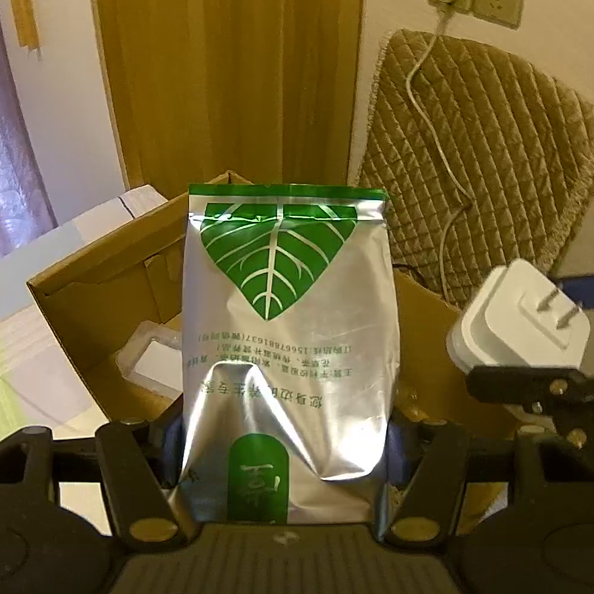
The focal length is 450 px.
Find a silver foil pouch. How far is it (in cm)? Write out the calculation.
Pixel: (292, 338)
Edges: (182, 350), (399, 359)
Size in the image = √((399 - 182)² + (359 - 350)²) = 217 px
Actual size ≈ 6.5 cm
Distance = focal length · actual size / size in the image = 450 · 6.5 / 217 = 13.5 cm
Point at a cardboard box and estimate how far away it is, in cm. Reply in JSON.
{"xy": [121, 281], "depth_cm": 37.5}
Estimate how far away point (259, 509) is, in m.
0.112
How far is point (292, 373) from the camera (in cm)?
12.8
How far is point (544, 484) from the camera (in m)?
0.065
